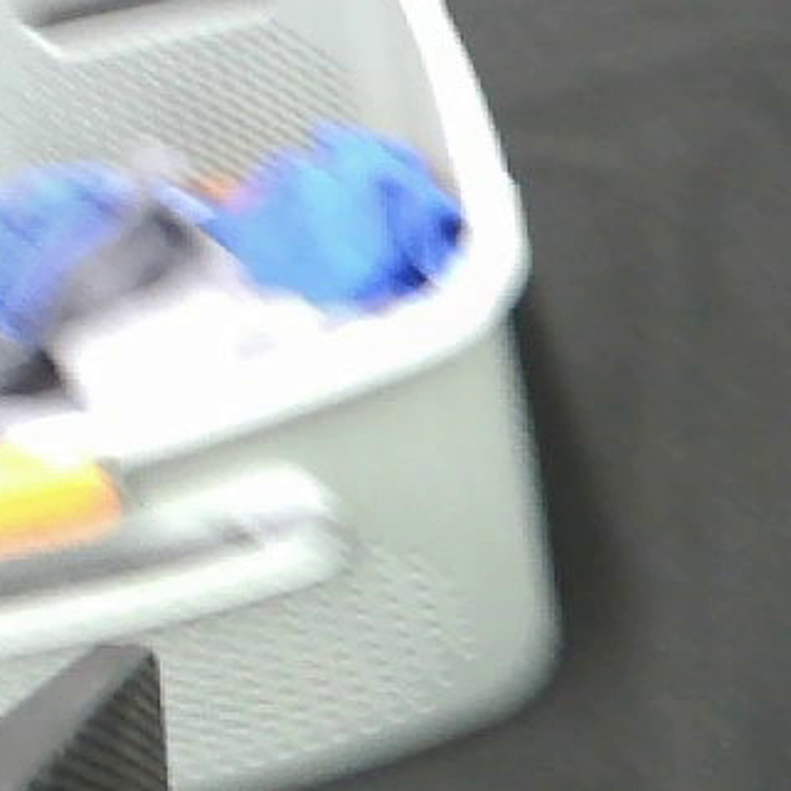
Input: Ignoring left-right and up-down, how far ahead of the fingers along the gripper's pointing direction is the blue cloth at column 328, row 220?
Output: around 0.425 meters
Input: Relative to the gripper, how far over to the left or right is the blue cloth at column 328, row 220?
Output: left: 0.073 meters
